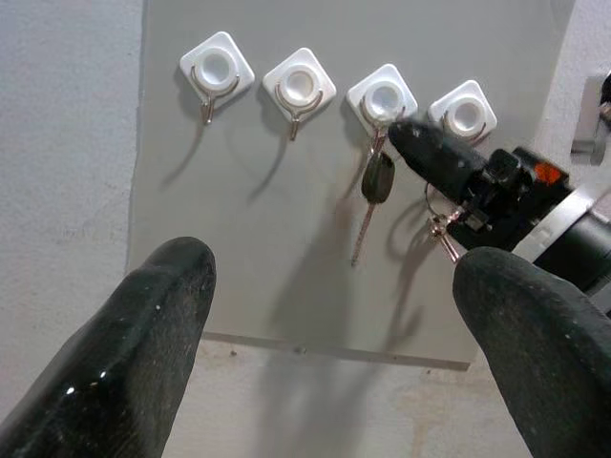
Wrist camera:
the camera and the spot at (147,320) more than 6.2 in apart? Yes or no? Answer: no
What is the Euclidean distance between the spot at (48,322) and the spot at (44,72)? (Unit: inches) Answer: approximately 7.3 in
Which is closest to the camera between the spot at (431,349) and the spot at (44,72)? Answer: the spot at (44,72)
